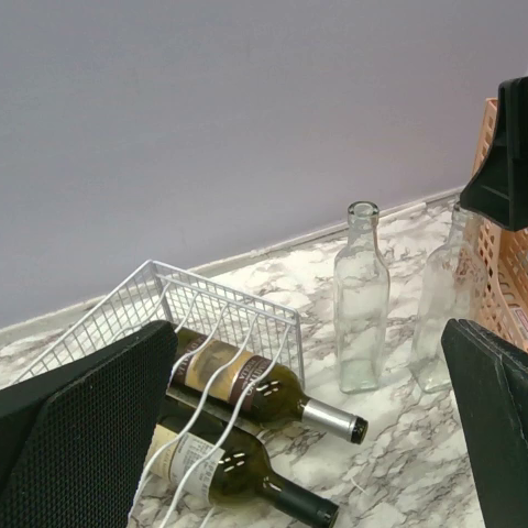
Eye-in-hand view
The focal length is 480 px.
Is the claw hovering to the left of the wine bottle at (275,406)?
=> no
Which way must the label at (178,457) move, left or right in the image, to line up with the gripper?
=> right
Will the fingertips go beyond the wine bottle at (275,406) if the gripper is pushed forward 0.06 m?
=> no
